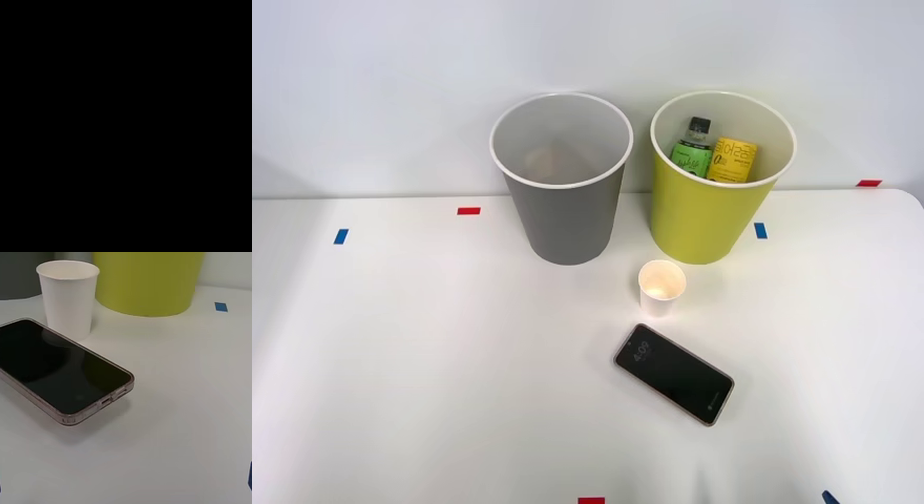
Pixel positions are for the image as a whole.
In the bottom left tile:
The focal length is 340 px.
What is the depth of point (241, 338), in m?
0.458
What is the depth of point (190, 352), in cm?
41.5
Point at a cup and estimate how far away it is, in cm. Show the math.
Position in the image: (66, 298)
Edges: (43, 296), (94, 303)
Size in the image = sqrt((94 - 43)^2 + (303 - 296)^2) = 51 px
True size ≈ 6.1 cm
Depth = focal length * true size / size in the image = 340 * 6.1 / 51 = 40.7 cm
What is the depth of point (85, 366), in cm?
30.1
